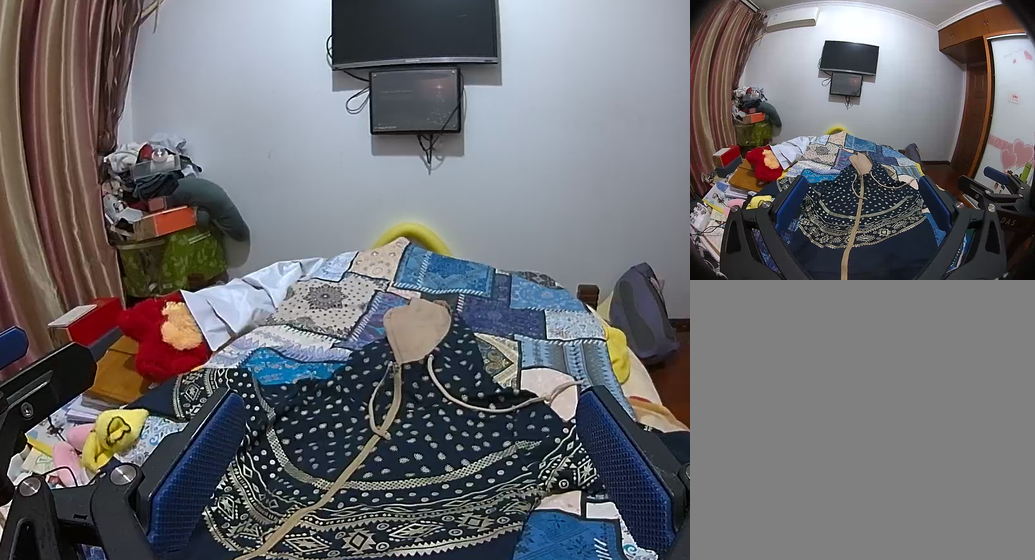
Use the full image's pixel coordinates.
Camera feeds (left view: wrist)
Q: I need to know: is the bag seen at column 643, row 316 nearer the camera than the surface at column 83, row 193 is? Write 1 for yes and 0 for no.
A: 1
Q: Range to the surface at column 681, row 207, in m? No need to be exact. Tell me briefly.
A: Maybe 1.4 metres.
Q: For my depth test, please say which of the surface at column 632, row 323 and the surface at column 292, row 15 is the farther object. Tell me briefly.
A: The surface at column 292, row 15 is further.
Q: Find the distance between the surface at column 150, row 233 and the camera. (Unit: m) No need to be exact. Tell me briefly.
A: Close to 1.6 metres.
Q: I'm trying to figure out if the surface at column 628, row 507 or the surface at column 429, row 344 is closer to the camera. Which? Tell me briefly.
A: The surface at column 628, row 507 is the nearer one.
